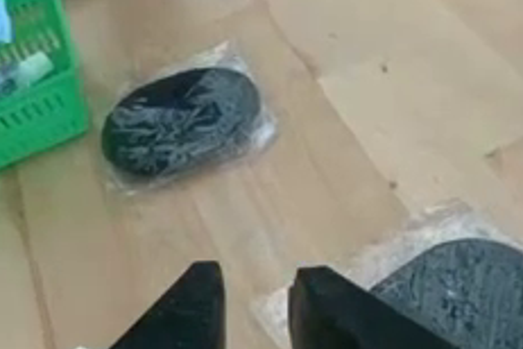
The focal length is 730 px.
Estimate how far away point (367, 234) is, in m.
0.35
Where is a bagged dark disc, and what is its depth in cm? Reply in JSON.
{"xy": [182, 123], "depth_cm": 43.3}
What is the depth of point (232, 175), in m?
0.41
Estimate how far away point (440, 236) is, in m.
0.34
